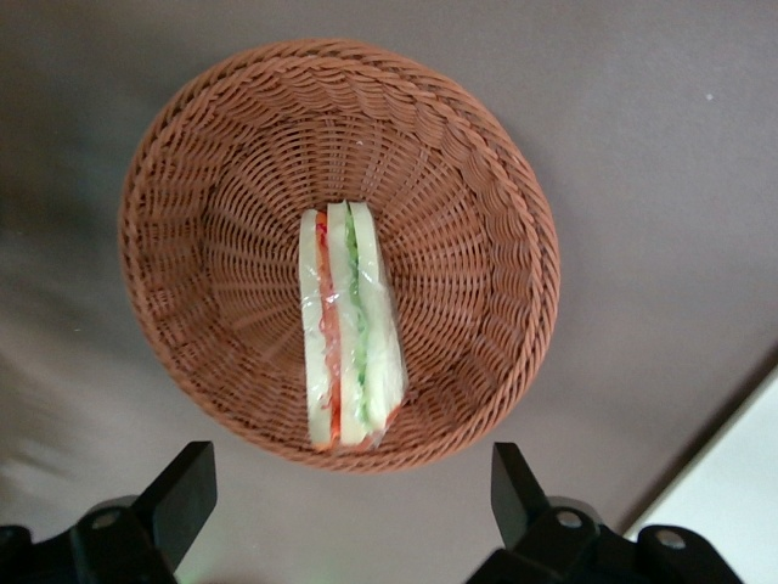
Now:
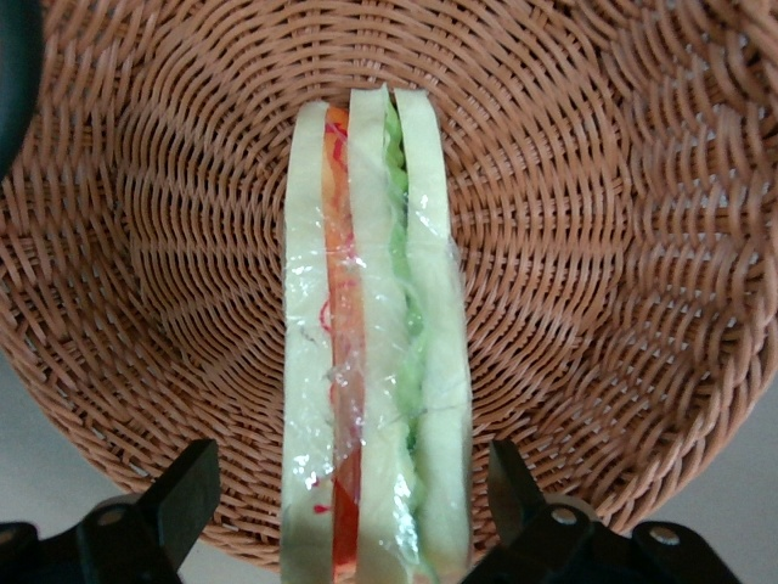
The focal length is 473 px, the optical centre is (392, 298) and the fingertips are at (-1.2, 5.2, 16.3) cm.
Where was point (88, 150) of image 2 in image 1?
[187, 237]
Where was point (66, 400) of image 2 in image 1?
[188, 377]
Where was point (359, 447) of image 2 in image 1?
[339, 381]
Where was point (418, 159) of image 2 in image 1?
[363, 242]
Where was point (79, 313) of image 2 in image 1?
[189, 328]
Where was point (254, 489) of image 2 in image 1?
[296, 423]
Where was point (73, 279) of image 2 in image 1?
[184, 309]
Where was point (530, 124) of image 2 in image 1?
[424, 212]
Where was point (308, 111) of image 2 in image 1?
[306, 215]
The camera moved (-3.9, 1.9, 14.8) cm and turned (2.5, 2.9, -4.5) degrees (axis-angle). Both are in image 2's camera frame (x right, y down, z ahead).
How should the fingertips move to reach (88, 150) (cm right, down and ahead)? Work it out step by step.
Same point in image 1: (187, 237)
Lens distortion: small
Without the rotation = (187, 237) rotated by (-2.5, -2.9, 4.5) degrees = (164, 240)
Disparity in y = 240 - 150 = 90 px
Pixels from centre = 240 - 298 = -58 px
Depth = (focal length * move down - pixels from centre * move ahead) / disparity = (473 * 1.9 - (-58) * 14.8) / 90 = (898.7 - (-858.4)) / 90 = 1757.1 / 90 = 19.5 cm
Right of the camera = (x - centre x) * depth / focal length = (88 - 392) * 19.5 / 473 = -12.5 cm
Down from the camera = (y - centre y) * depth / focal length = (150 - 298) * 19.5 / 473 = -6.1 cm
From the fingertips = (right, down, depth) - fingertips = (-12.5, -6.1, 19.5) - (-1.2, 5.2, 16.3) = (-11.3, -11.3, 3.2) cm
Would closing now pinch that exact spot? no
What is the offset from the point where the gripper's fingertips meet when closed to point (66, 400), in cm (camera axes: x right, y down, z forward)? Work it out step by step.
Same point in image 1: (188, 377)
Lens distortion: small
Without the rotation = (188, 377) rotated by (-2.5, -2.9, 4.5) degrees = (151, 383)
Disparity in x = 151 - 66 = 85 px
Pixels from centre = 151 - 392 = -241 px
Depth = (focal length * move right - pixels from centre * move ahead) / disparity = (473 * (-3.9) - (-241) * 14.8) / 85 = (-1844.7 - (-3566.8)) / 85 = 1722.1 / 85 = 20.3 cm
Right of the camera: about -14.1 cm
Down from the camera: about 4.5 cm
From the fingertips = (right, down, depth) - fingertips = (-14.1, 4.5, 20.3) - (-1.2, 5.2, 16.3) = (-12.9, -0.7, 4.0) cm
Would closing now pinch that exact spot? no
